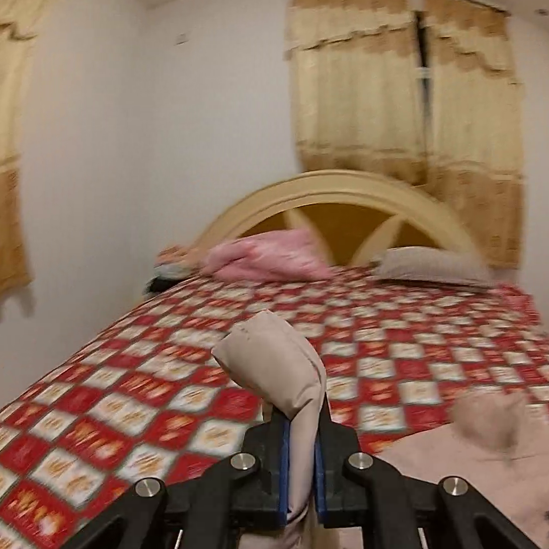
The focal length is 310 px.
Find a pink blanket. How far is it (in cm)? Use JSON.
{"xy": [272, 254], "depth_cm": 134.7}
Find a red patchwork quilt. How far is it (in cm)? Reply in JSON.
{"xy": [143, 402], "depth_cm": 56.3}
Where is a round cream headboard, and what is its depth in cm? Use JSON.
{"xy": [342, 205], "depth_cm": 162.6}
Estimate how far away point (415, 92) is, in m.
1.331
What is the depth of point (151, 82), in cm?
149.0
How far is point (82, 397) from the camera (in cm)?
54.4
